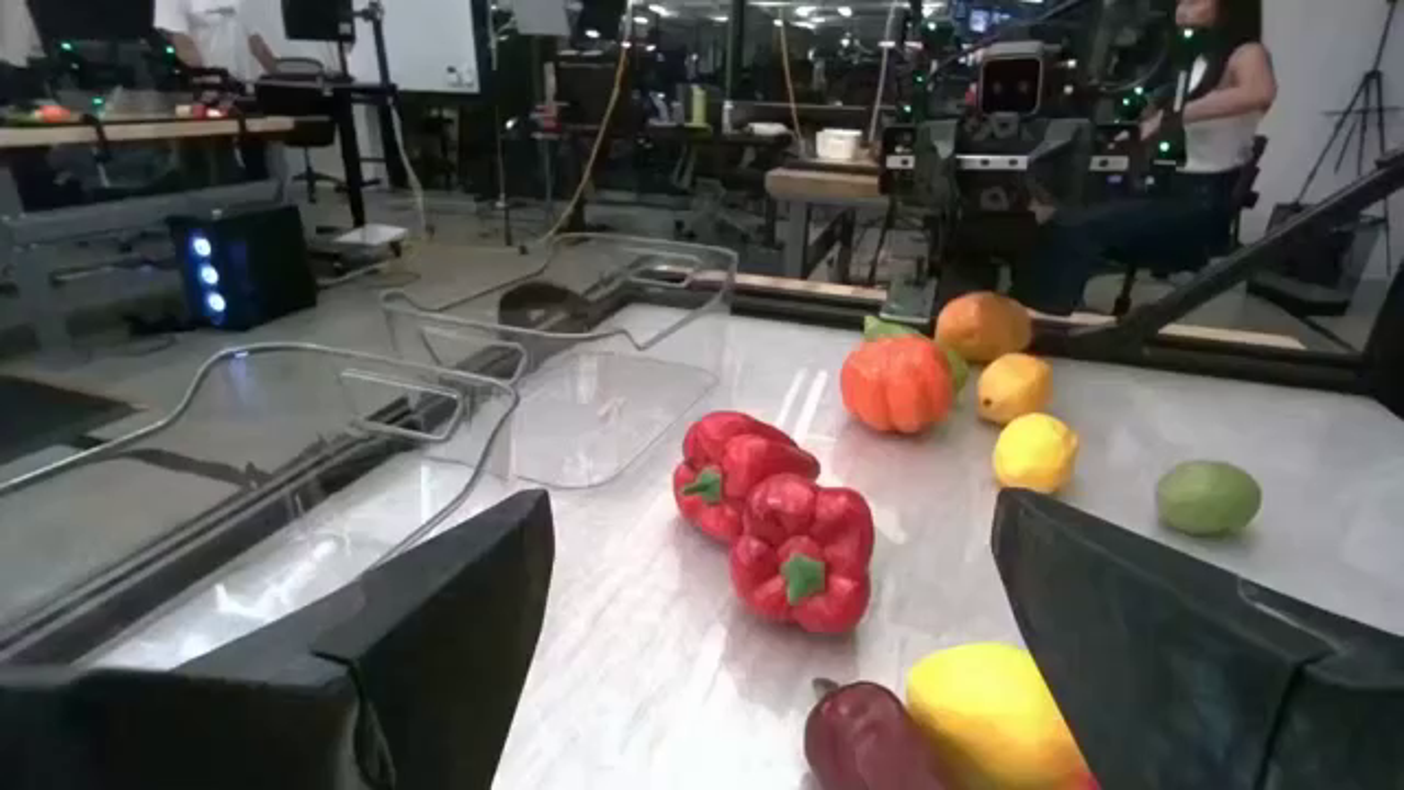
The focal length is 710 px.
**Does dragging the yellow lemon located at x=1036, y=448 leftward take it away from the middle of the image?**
No.

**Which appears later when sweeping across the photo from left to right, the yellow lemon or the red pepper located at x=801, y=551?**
The yellow lemon.

